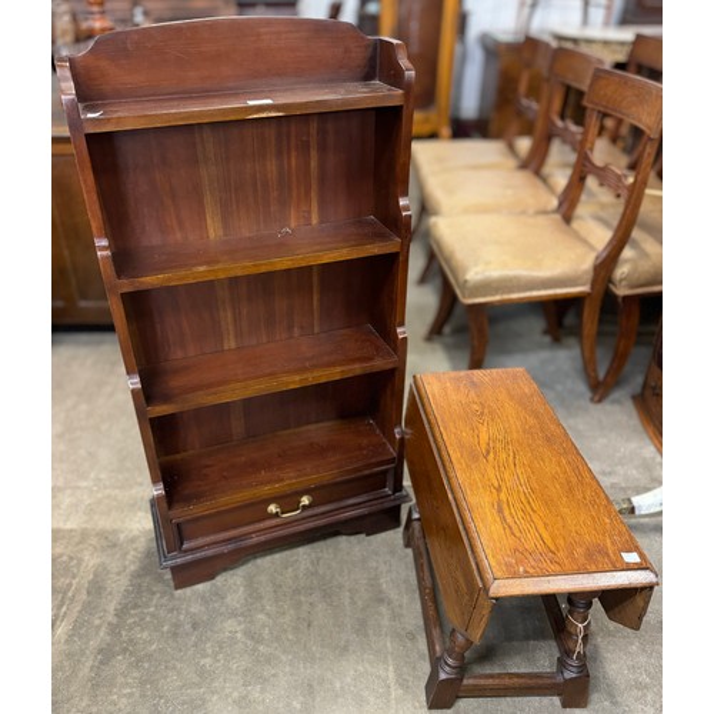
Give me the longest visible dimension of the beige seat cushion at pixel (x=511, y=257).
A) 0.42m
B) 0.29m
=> A) 0.42m
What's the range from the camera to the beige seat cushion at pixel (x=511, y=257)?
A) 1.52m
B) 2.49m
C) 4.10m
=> B) 2.49m
